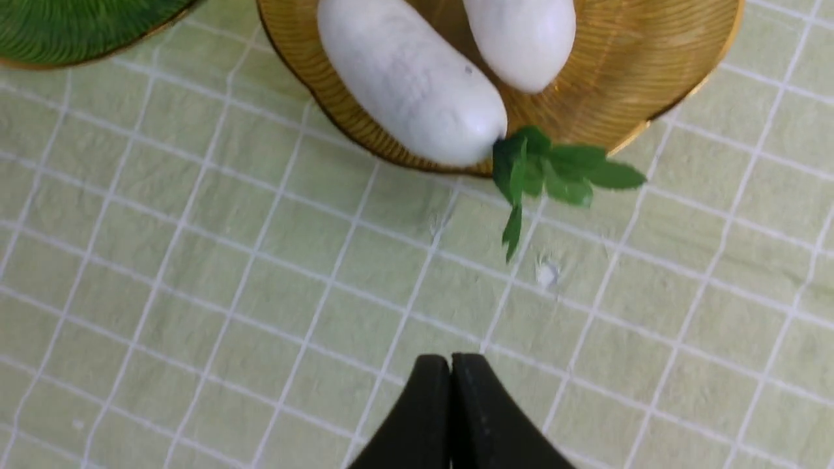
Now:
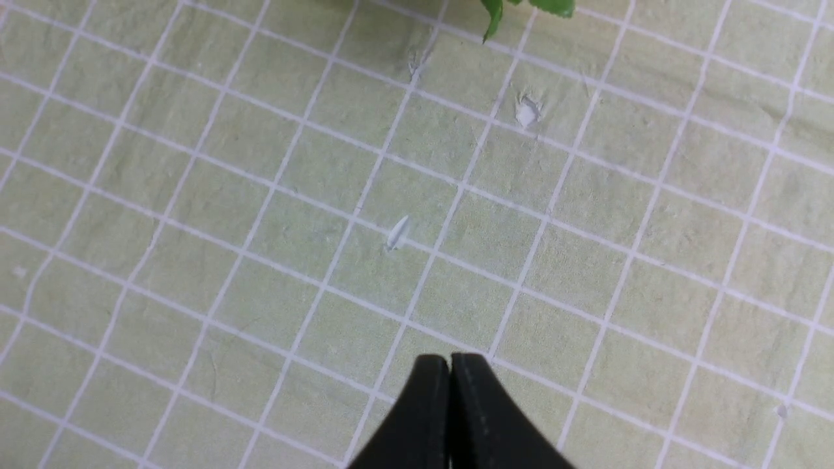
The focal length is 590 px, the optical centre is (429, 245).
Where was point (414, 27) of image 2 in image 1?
[434, 190]
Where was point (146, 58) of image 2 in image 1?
[176, 221]
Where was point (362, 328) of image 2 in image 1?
out of view
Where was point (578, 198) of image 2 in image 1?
[597, 359]
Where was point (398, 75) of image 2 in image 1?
[420, 236]
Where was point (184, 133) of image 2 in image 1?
[218, 294]
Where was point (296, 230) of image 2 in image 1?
[328, 388]
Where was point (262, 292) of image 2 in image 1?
[299, 446]
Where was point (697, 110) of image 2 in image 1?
[717, 273]
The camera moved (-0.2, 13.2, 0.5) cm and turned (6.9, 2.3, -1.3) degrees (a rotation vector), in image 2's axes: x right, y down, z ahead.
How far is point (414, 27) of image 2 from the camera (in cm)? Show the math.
In image 1: (434, 190)
Lens distortion: small
Corrected for the turn = (434, 190) rotated by (-6.9, -2.3, 1.3) degrees = (411, 261)
Disparity in y = 261 - 27 = 234 px
Pixels from centre = 261 - 245 = 16 px
Depth = (focal length * move down - pixels from centre * move ahead) / disparity = (590 * 13.2 - 16 * 0.5) / 234 = (7788 - 8) / 234 = 7780 / 234 = 33.2 cm
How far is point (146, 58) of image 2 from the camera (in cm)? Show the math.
In image 1: (176, 221)
Lens distortion: small
Corrected for the turn = (176, 221) rotated by (-6.9, -2.3, 1.3) degrees = (147, 286)
Disparity in y = 286 - 58 = 228 px
Pixels from centre = 286 - 245 = 41 px
Depth = (focal length * move down - pixels from centre * move ahead) / disparity = (590 * 13.2 - 41 * 0.5) / 228 = (7788 - 20.5) / 228 = 7767.5 / 228 = 34.1 cm
